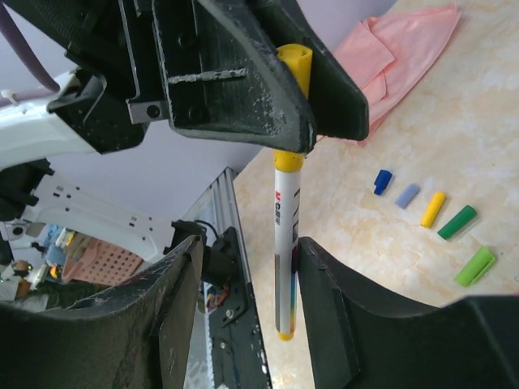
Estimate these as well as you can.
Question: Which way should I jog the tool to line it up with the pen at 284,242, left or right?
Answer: right

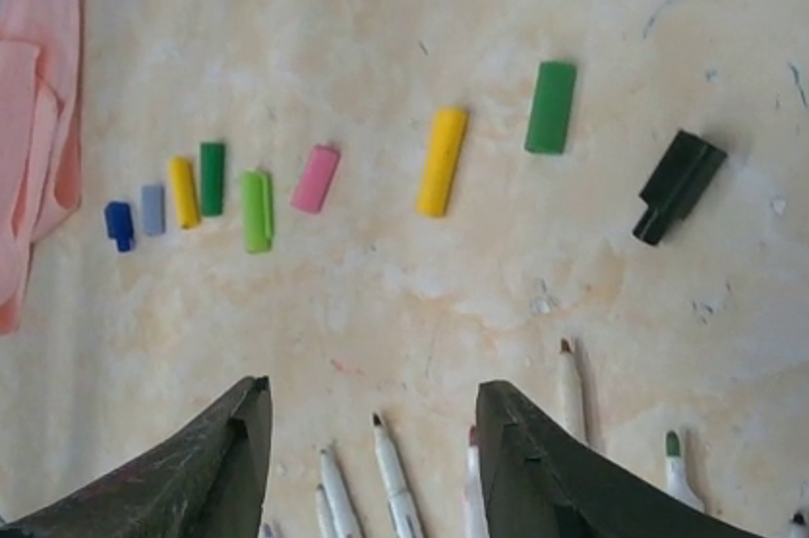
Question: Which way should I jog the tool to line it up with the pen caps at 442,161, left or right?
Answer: right

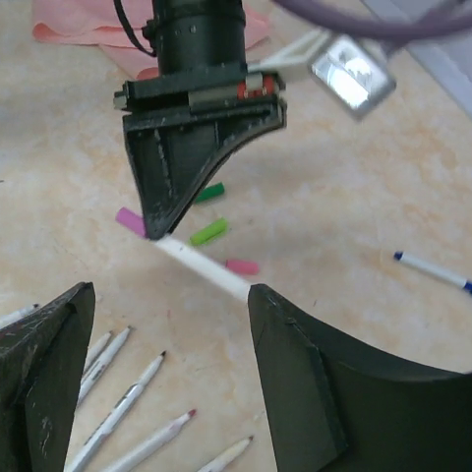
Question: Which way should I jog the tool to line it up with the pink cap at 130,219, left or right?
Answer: left

